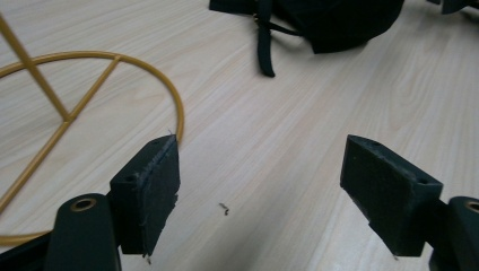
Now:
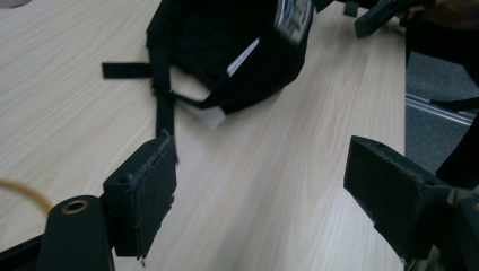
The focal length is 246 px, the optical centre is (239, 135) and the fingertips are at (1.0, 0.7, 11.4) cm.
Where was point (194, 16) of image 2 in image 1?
out of view
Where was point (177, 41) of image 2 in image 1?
out of view
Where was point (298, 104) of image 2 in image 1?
[381, 59]
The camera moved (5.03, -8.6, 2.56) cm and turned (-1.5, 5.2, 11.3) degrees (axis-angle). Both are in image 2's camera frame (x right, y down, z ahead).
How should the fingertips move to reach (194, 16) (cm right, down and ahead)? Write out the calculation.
In image 1: out of view, so can't triangulate
Depth ~ 31.4 cm
Right of the camera ~ -5.8 cm
Down from the camera ~ -15.4 cm
Offset = (right, down, depth) - fingertips = (-5.8, -15.4, 31.4) - (1.0, 0.7, 11.4) = (-6.8, -16.1, 20.0) cm
Between the fingers? no
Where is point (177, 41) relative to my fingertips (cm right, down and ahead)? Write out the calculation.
In image 1: out of view, so can't triangulate
Depth ~ 28.9 cm
Right of the camera ~ -7.3 cm
Down from the camera ~ -11.2 cm
Offset = (right, down, depth) - fingertips = (-7.3, -11.2, 28.9) - (1.0, 0.7, 11.4) = (-8.3, -11.9, 17.5) cm
Between the fingers? no
